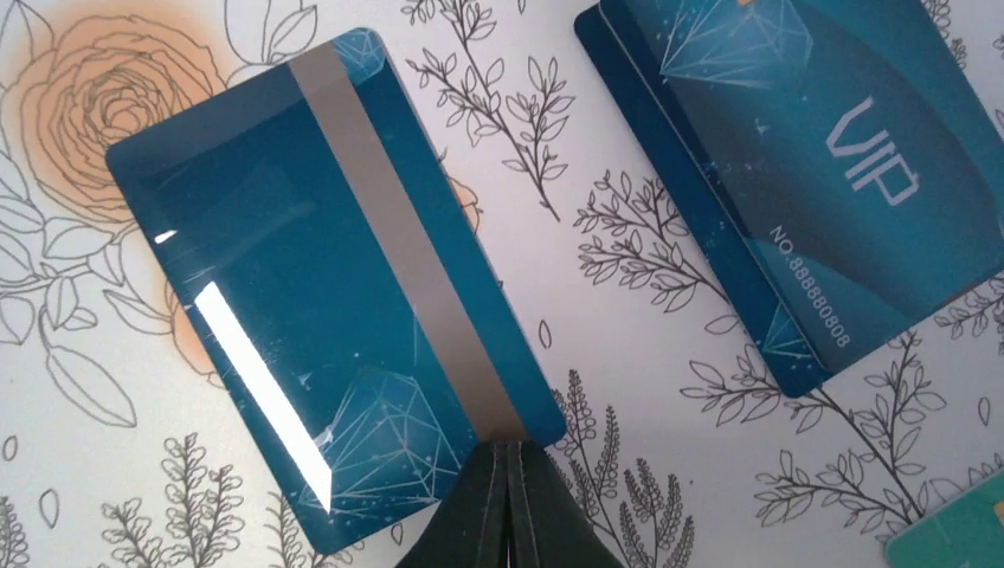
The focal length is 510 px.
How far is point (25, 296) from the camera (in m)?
0.092
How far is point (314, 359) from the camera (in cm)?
9.4
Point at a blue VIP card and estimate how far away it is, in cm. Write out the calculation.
Pixel: (290, 198)
Opposite edges: (210, 356), (469, 228)
Size in pixels = √((469 - 210)² + (356 - 228)²) = 289 px
Physical size ≈ 5.4 cm
Distance from the camera = focal length · physical size / size in pixels = 510 · 5.4 / 289 = 9.5 cm
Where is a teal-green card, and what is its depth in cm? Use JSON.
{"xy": [957, 539], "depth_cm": 10.2}
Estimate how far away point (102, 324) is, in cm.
9.3
